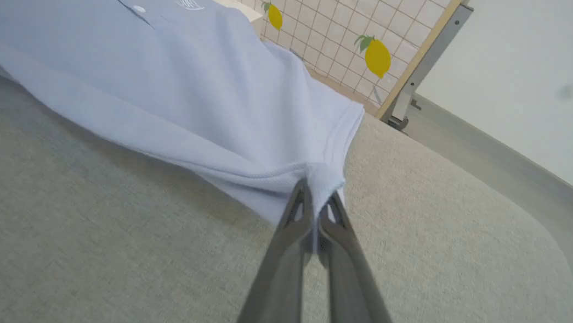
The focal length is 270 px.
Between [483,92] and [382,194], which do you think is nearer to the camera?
[382,194]

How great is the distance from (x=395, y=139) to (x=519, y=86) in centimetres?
72.3

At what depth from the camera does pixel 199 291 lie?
174mm

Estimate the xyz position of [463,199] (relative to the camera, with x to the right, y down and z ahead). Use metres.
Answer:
(0.201, 0.043, 0.294)

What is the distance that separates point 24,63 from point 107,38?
7.4cm

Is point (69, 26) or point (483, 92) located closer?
point (69, 26)

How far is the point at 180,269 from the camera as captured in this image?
17.9 cm

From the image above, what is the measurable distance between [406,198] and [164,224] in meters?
0.219

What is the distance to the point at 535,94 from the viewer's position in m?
0.738

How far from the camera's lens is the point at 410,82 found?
34.90 inches

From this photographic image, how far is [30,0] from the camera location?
0.821 ft

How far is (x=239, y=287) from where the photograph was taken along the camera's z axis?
181 millimetres

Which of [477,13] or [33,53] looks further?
[477,13]

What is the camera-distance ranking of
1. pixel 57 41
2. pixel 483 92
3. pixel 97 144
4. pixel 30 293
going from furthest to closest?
pixel 483 92 > pixel 57 41 > pixel 97 144 > pixel 30 293

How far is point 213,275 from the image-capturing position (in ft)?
0.596

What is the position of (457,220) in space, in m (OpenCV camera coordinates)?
(0.179, 0.061, 0.271)

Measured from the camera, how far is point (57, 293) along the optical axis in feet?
0.522

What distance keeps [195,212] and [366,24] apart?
69.5 cm

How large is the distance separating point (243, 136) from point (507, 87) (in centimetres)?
92.4

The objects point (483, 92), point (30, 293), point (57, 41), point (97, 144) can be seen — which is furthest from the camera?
point (483, 92)

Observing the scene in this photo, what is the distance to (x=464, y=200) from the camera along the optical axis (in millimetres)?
294

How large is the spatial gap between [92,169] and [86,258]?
0.065m

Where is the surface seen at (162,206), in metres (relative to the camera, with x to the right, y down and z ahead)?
(-0.089, 0.033, 0.200)
